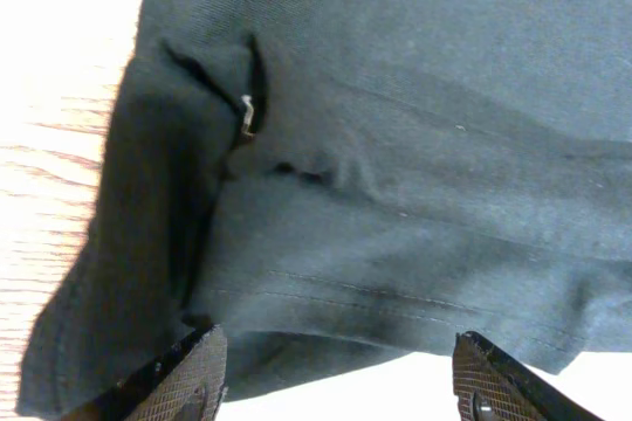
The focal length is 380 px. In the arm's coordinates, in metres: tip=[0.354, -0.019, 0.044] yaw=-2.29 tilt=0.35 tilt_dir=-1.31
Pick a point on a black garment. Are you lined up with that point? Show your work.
Black garment: at (467, 191)
Spot straight below the gripper: (313, 278)
Offset right in the image ≈ 0.058 m
Offset up in the image ≈ 0.034 m
Image right, in the arm's axes = (cos(yaw), sin(yaw)) = (cos(-2.29), sin(-2.29)) = (-0.659, -0.752)
Image up, in the arm's axes = (-sin(yaw), cos(yaw)) = (0.752, -0.659)
Move = offset right * image right + offset up * image up = 0.058 * (-0.659, -0.752) + 0.034 * (0.752, -0.659) = (-0.013, -0.066) m
New position = tip + move = (0.354, -0.019) + (-0.013, -0.066) = (0.341, -0.085) m
Length of the move = sqrt((-0.013)^2 + (-0.066)^2) = 0.067 m
Lined up (within 0.02 m)? 0.067 >= 0.02, so no
